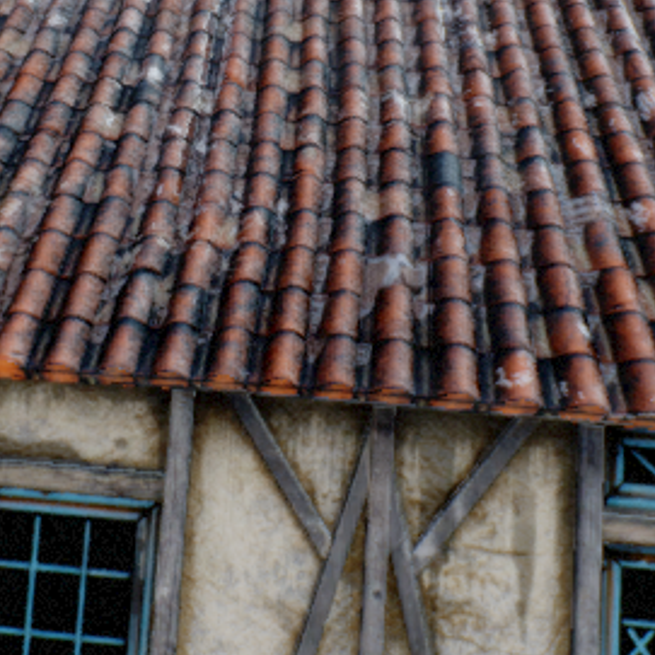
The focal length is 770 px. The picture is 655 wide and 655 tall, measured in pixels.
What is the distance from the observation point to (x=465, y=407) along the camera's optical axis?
9.41 ft

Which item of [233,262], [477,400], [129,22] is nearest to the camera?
[477,400]

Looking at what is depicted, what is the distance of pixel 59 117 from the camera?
3.38m

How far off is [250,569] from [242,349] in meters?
0.96

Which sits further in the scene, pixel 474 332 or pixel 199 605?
pixel 199 605

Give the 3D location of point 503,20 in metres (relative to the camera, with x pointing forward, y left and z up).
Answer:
(3.99, -0.94, 1.63)

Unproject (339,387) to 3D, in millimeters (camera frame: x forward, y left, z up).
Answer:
(2788, -30, -187)

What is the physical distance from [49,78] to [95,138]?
0.58 meters

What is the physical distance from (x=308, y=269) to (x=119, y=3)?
6.85ft

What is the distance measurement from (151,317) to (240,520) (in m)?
0.91

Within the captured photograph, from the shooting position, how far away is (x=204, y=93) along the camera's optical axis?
11.8 feet

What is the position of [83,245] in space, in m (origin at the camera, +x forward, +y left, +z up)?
(3.02, 0.98, 0.33)

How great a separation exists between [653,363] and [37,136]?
263cm

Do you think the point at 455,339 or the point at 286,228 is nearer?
the point at 455,339

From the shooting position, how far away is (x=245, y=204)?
10.5ft

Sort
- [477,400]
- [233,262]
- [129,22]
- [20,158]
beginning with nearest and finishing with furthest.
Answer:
[477,400] < [233,262] < [20,158] < [129,22]

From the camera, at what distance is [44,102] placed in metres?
3.48

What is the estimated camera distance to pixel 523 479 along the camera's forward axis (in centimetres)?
329

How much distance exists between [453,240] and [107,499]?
1707 millimetres

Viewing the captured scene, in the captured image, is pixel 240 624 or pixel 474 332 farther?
pixel 240 624

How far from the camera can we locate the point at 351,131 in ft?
11.3

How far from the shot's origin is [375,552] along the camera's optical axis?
3.25m

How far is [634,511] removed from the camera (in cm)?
333
